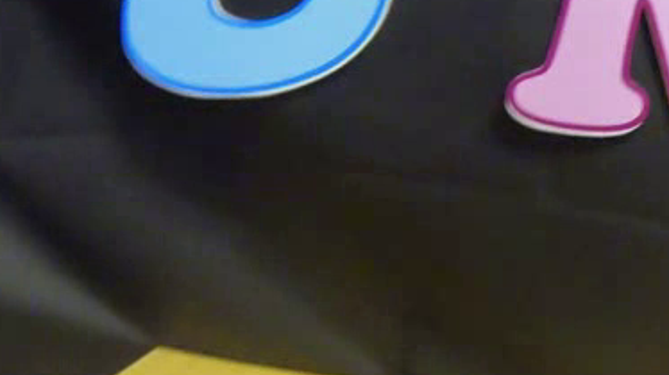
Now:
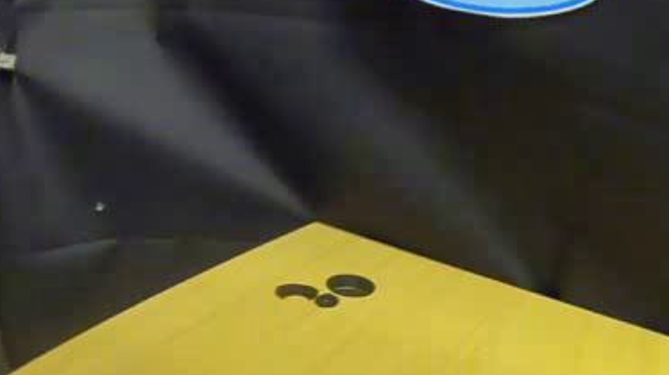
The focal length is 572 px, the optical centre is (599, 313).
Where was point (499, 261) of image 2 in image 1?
[345, 359]
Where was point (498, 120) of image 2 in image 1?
[292, 207]
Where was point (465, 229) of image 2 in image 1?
[296, 329]
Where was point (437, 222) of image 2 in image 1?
[266, 326]
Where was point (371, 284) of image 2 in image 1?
out of view
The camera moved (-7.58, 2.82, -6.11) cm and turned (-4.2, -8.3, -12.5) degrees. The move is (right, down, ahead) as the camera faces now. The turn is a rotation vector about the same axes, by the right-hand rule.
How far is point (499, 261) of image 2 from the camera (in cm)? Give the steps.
Match in image 1: (345, 359)
Lens distortion: too large to triangulate
Estimated depth ≈ 67.6 cm
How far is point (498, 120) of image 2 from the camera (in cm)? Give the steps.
Match in image 1: (292, 207)
Lens distortion: too large to triangulate
Estimated depth ≈ 55.0 cm
